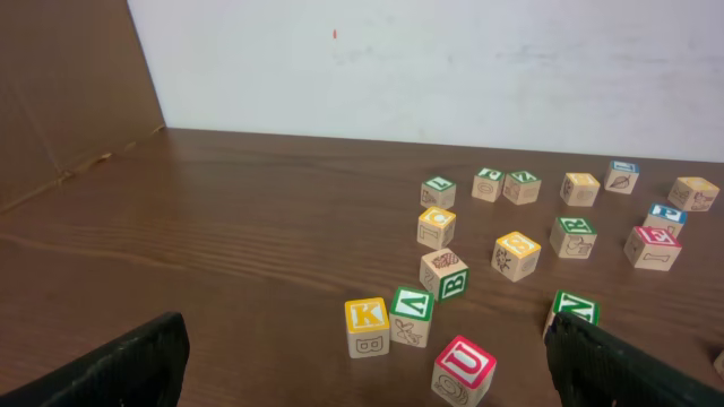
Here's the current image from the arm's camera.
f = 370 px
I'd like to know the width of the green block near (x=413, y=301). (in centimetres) 3.0 centimetres
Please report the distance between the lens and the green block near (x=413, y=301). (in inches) 11.1 inches
